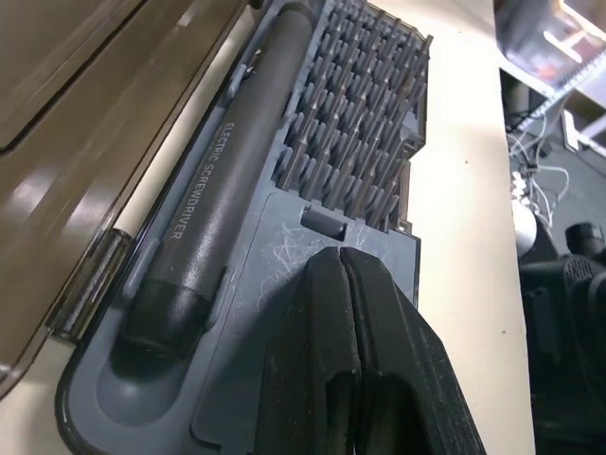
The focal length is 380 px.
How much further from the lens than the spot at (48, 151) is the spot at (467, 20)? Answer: 170 millimetres
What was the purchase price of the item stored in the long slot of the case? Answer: The photo cannot show its price.
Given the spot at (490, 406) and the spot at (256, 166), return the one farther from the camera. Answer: the spot at (490, 406)
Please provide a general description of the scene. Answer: An open tool case holding a dark cylindrical tool and rows of small bits rests on a pale work surface, with its brownish lid to the left. Black gripper fingers extend into view from the bottom edge. On the right, beyond the edge of the surface, are blurred cables and other background items.
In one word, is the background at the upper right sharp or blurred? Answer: Blurred
